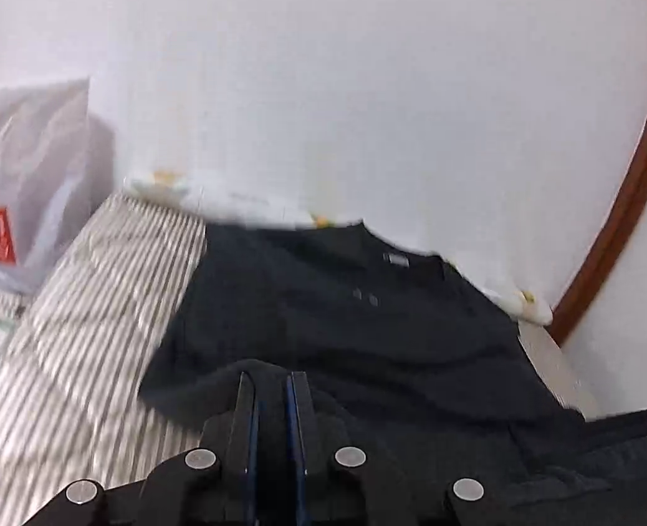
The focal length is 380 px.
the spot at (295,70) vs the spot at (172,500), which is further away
The spot at (295,70).
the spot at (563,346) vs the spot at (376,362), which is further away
The spot at (563,346).
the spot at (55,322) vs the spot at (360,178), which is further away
The spot at (360,178).
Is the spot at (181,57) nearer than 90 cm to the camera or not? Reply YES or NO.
YES.
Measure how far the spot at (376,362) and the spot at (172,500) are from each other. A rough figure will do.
About 33 cm.
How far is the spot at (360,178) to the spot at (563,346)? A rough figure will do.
About 69 cm.
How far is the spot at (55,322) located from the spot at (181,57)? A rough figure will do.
About 40 cm.
